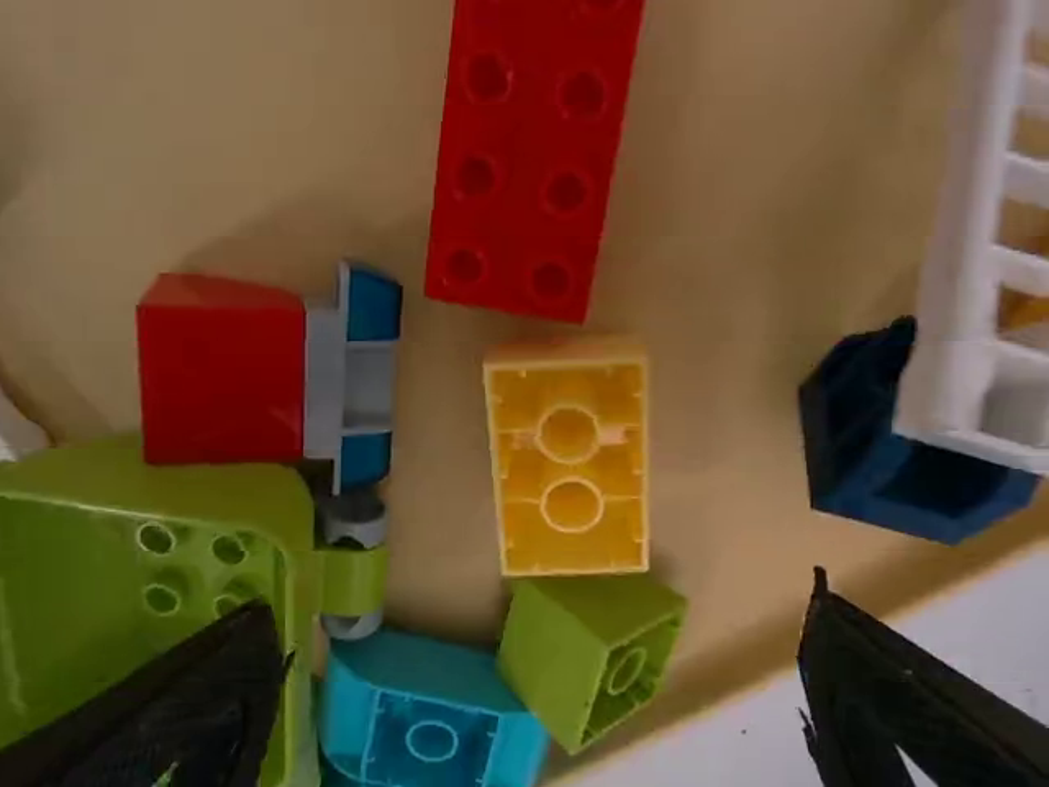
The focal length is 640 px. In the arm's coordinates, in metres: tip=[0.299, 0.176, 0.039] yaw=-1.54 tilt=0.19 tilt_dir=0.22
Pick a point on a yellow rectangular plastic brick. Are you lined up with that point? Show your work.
Yellow rectangular plastic brick: pixel (571, 468)
Where the gripper would land: (548, 510)
Gap right in the image ~ 0.004 m
Gap up in the image ~ 0.010 m
Image right, in the arm's axes = (cos(yaw), sin(yaw)) = (cos(-1.54), sin(-1.54)) = (0.031, -1.000)
Image up, in the arm's axes = (-sin(yaw), cos(yaw)) = (1.000, 0.031)
Move = gap right * image right + gap up * image up = 0.004 * (0.031, -1.000) + 0.010 * (1.000, 0.031) = (0.010, -0.004) m
New position = tip + move = (0.299, 0.176) + (0.010, -0.004) = (0.309, 0.172) m
Distance to move = sqrt(0.010**2 + (-0.004)**2) = 0.011 m
Lined up (within 0.02 m)? 0.011 < 0.02, so yes
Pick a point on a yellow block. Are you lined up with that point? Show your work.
Yellow block: pixel (571, 518)
Where the gripper would land: (548, 510)
Gap right in the image ~ 0.005 m
Gap up in the image ~ -0.002 m
Image right, in the arm's axes = (cos(yaw), sin(yaw)) = (cos(-1.54), sin(-1.54)) = (0.031, -1.000)
Image up, in the arm's axes = (-sin(yaw), cos(yaw)) = (1.000, 0.031)
Move = gap right * image right + gap up * image up = 0.005 * (0.031, -1.000) + (-0.002) * (1.000, 0.031) = (-0.002, -0.005) m
New position = tip + move = (0.299, 0.176) + (-0.002, -0.005) = (0.297, 0.171) m
Distance to move = sqrt((-0.002)**2 + (-0.005)**2) = 0.005 m
Lined up (within 0.02 m)? 0.005 < 0.02, so yes
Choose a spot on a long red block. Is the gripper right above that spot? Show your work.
Long red block: pixel (528, 181)
Where the gripper would land: (548, 510)
Gap right in the image ~ -0.004 m
Gap up in the image ~ 0.066 m
Image right, in the arm's axes = (cos(yaw), sin(yaw)) = (cos(-1.54), sin(-1.54)) = (0.031, -1.000)
Image up, in the arm's axes = (-sin(yaw), cos(yaw)) = (1.000, 0.031)
Move = gap right * image right + gap up * image up = -0.004 * (0.031, -1.000) + 0.066 * (1.000, 0.031) = (0.066, 0.006) m
New position = tip + move = (0.299, 0.176) + (0.066, 0.006) = (0.365, 0.182) m
Distance to move = sqrt(0.066**2 + 0.006**2) = 0.066 m
Lined up (within 0.02 m)? 0.066 >= 0.02, so no
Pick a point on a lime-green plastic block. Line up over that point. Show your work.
Lime-green plastic block: pixel (567, 655)
Where the gripper would land: (548, 510)
Gap right in the image ~ 0.005 m
Gap up in the image ~ -0.034 m
Image right, in the arm's axes = (cos(yaw), sin(yaw)) = (cos(-1.54), sin(-1.54)) = (0.031, -1.000)
Image up, in the arm's axes = (-sin(yaw), cos(yaw)) = (1.000, 0.031)
Move = gap right * image right + gap up * image up = 0.005 * (0.031, -1.000) + (-0.034) * (1.000, 0.031) = (-0.034, -0.006) m
New position = tip + move = (0.299, 0.176) + (-0.034, -0.006) = (0.265, 0.170) m
Distance to move = sqrt((-0.034)**2 + (-0.006)**2) = 0.035 m
Lined up already (within 0.02 m)? 0.035 >= 0.02, so no
